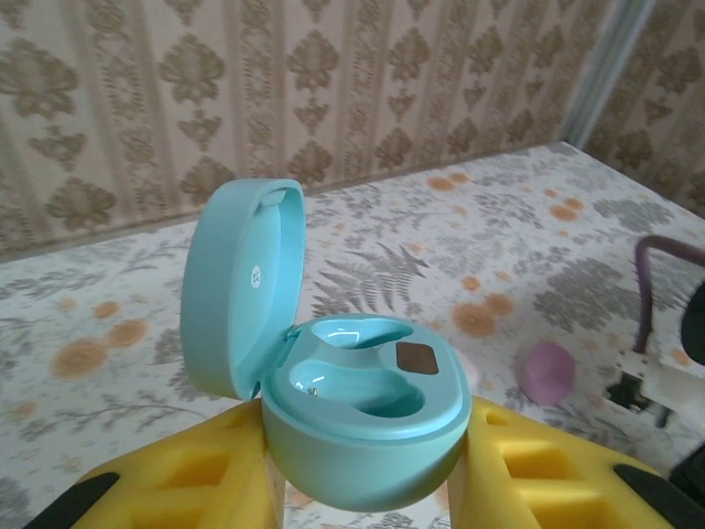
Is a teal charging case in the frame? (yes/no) yes
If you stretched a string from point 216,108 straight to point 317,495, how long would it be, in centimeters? 49.8cm
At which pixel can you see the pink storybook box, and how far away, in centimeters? This photo doesn't show any pink storybook box.
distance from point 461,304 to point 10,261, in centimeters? 47.1cm
